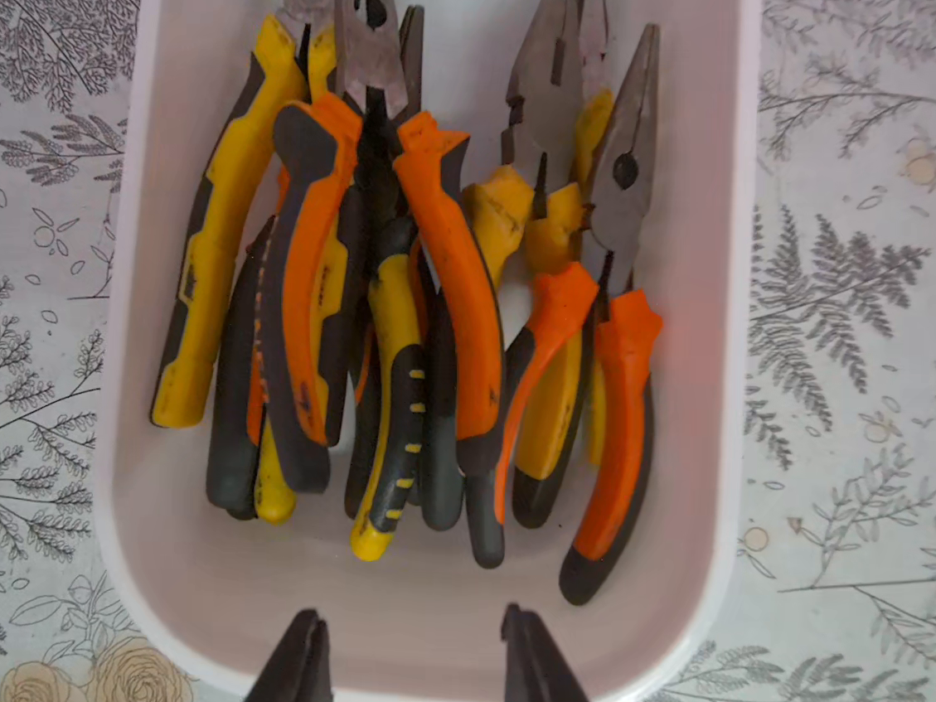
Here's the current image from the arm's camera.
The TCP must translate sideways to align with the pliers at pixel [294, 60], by 4.3 centimetres left.
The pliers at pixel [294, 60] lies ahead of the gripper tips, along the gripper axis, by 12.7 centimetres.
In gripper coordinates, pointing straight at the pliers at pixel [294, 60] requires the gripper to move up.
